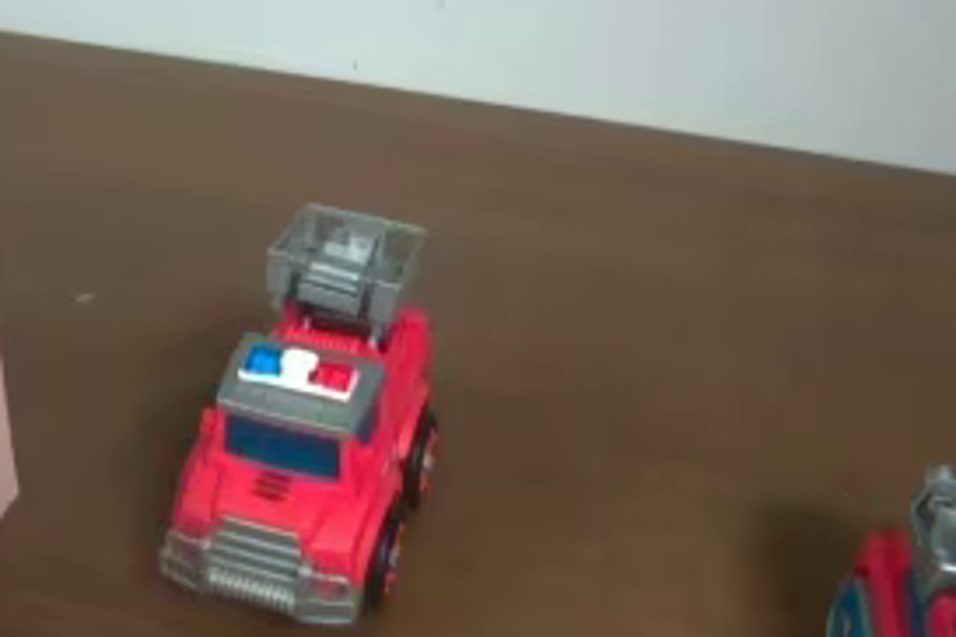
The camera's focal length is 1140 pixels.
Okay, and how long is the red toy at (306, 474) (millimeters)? 114 mm
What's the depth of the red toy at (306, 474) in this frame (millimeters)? 300 mm
